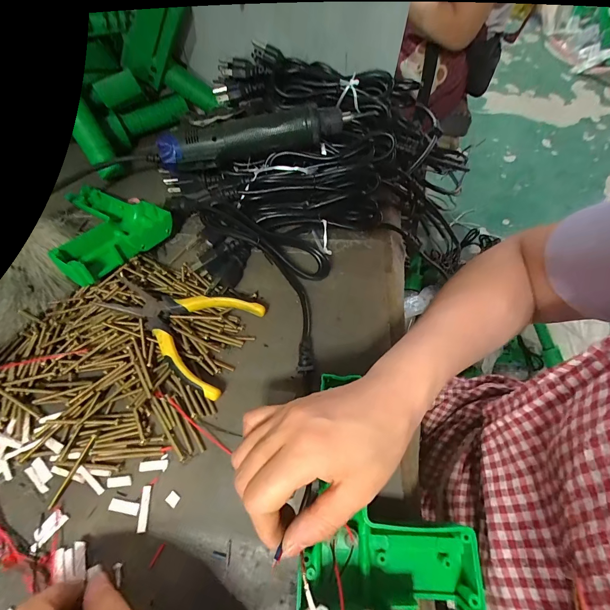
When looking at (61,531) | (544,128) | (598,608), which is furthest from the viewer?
(544,128)

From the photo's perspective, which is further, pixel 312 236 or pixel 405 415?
pixel 312 236

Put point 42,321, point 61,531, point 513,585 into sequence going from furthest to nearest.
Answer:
point 42,321
point 61,531
point 513,585

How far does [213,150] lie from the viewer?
0.378m

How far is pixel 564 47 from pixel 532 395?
2750 millimetres

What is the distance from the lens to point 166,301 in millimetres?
302

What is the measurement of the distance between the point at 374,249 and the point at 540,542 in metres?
0.283

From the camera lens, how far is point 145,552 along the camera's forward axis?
0.231 metres

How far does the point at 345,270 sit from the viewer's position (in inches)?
14.23

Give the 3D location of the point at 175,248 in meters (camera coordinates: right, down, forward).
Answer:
(-0.154, -0.067, 0.378)

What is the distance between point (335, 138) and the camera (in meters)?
0.395

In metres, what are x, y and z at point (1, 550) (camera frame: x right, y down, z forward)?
(-0.218, 0.177, 0.230)

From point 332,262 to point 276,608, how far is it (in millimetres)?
300

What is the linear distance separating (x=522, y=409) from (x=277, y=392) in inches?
7.50

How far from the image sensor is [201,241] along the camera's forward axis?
0.361 metres

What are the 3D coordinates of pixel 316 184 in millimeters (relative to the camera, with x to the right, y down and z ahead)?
(15, -148, 390)

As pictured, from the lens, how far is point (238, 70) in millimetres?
429

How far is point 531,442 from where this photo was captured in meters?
0.224

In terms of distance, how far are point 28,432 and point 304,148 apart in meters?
0.398

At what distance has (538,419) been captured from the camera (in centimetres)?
22.1

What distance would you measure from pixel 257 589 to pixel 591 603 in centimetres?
19.1

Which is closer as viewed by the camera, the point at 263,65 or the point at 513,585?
the point at 513,585

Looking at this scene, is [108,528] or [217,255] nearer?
[108,528]
